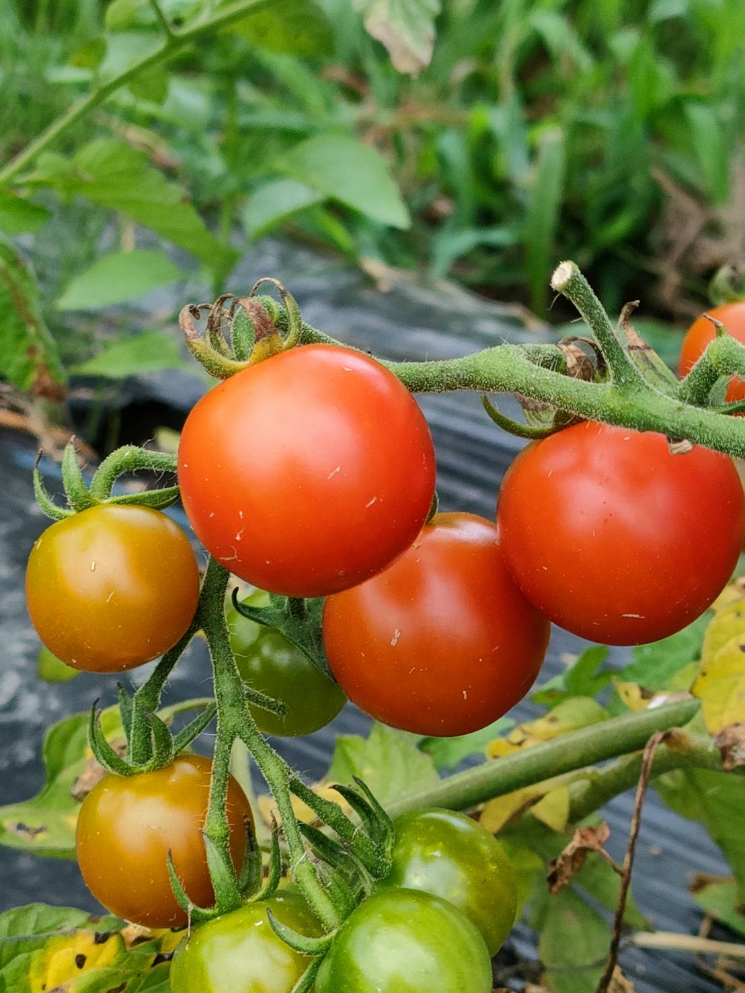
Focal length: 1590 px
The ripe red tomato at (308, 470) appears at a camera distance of 0.18 m.
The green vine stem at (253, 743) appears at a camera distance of 0.20 m.
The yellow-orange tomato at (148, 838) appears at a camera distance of 0.21 m.
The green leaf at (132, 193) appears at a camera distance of 0.33 m.
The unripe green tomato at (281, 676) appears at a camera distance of 0.23 m.
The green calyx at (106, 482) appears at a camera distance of 0.21 m.
